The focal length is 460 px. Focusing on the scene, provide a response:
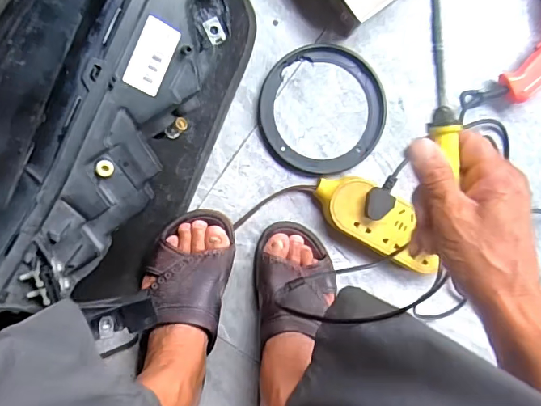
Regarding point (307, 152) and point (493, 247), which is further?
point (307, 152)

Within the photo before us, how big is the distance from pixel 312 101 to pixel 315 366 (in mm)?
315

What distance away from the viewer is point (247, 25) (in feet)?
1.791

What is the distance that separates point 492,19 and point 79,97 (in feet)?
1.707

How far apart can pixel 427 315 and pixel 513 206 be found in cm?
33.8

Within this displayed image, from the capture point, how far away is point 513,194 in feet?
0.996

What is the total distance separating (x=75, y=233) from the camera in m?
0.400

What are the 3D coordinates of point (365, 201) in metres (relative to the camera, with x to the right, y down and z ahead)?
(0.115, -0.001, 0.554)

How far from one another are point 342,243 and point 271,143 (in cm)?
15.8

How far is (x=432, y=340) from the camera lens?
299mm

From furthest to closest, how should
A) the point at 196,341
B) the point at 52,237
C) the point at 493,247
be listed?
the point at 196,341
the point at 52,237
the point at 493,247

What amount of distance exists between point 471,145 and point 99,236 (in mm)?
322

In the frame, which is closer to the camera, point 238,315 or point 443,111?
point 443,111

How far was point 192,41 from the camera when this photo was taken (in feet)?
1.358

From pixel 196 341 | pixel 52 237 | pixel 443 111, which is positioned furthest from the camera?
pixel 196 341

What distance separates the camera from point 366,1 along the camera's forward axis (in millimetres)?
563

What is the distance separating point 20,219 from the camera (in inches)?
14.54

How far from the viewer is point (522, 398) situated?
0.220m

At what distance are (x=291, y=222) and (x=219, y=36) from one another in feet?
0.818

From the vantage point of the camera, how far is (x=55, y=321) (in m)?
0.370

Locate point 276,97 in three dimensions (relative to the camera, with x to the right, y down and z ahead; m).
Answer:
(0.007, -0.130, 0.566)

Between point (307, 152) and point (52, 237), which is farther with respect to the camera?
point (307, 152)

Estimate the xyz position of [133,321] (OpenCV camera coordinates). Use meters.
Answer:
(-0.128, 0.110, 0.426)
